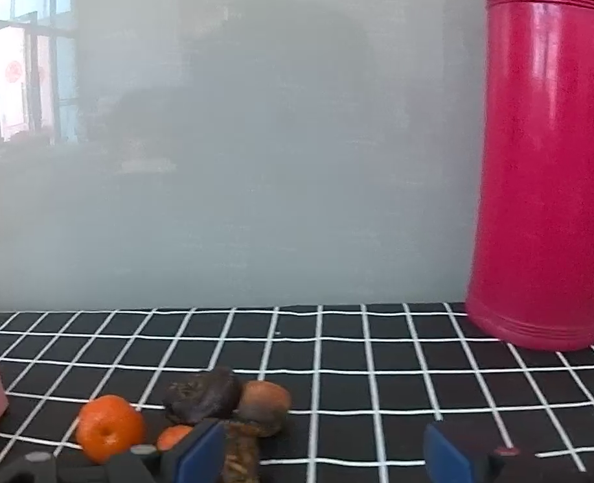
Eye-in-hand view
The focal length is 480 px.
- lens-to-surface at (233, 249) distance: 45.5 centimetres.
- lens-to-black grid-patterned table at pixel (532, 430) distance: 25.2 centimetres.
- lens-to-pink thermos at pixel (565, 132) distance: 30.6 centimetres.
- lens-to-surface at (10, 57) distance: 41.0 centimetres.
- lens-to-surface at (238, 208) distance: 44.5 centimetres.
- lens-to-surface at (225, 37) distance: 40.4 centimetres.
